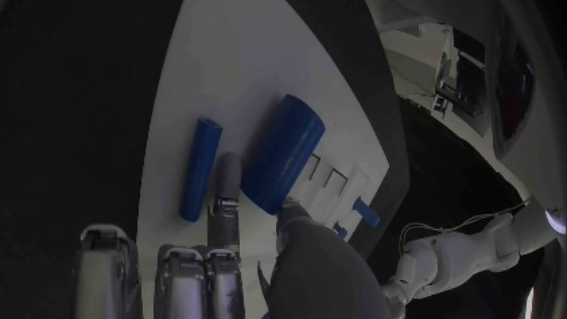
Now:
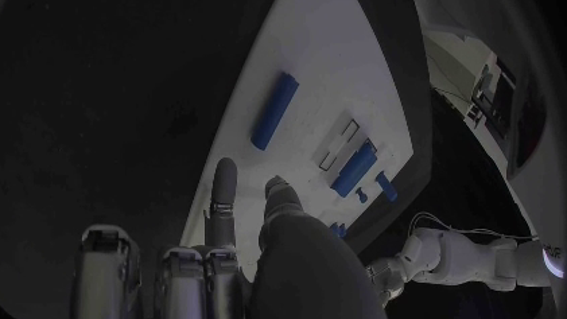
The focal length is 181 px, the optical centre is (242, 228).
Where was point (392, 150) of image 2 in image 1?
[366, 170]
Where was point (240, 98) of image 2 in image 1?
[158, 164]
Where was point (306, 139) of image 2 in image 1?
hidden
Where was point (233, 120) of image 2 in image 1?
[156, 191]
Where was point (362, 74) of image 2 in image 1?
[315, 94]
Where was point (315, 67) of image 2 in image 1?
[251, 100]
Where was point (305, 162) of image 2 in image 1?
[263, 216]
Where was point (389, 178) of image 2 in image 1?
[367, 201]
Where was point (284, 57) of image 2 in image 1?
[205, 97]
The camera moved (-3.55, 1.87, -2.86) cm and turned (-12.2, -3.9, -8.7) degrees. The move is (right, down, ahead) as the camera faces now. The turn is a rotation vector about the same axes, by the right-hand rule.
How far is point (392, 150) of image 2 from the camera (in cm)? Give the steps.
In image 1: (366, 170)
Lens distortion: too large to triangulate
Depth by eye ≈ 23.3 cm
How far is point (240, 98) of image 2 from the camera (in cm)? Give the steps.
In image 1: (158, 164)
Lens distortion: too large to triangulate
Depth by eye ≈ 12.0 cm
